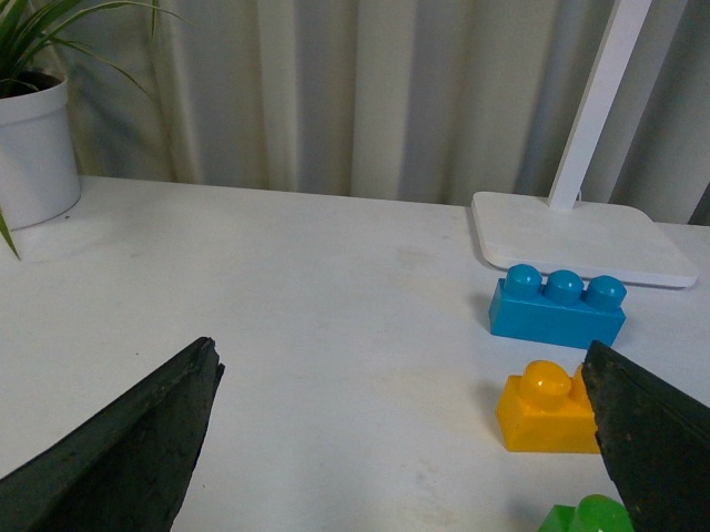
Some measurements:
1. Is the distance from the camera to the potted plant located at column 33, row 133 smaller than the distance from the camera to the spot at pixel column 185, row 165? True or false?
True
2. Is the distance from the camera to the spot at pixel column 280, row 289 smaller than the distance from the camera to the yellow block located at column 549, row 409? True or false?
False
3. Is the distance from the camera to the spot at pixel column 294, row 368 smaller than the distance from the camera to the spot at pixel column 178, row 29? True or false?
True
4. Is the distance from the camera to the spot at pixel column 91, row 478 smaller than the distance from the camera to the spot at pixel column 582, row 126? True or false?
True
5. Depth of the spot at pixel column 630, row 130 from the viewer in m? No need to be exact. Leave out the unit.
0.58
6. Measure the potted plant located at column 33, row 133 to the yellow block located at column 549, row 409, straight line. In m, please. No need to be exact. Leave out the unit.
0.54
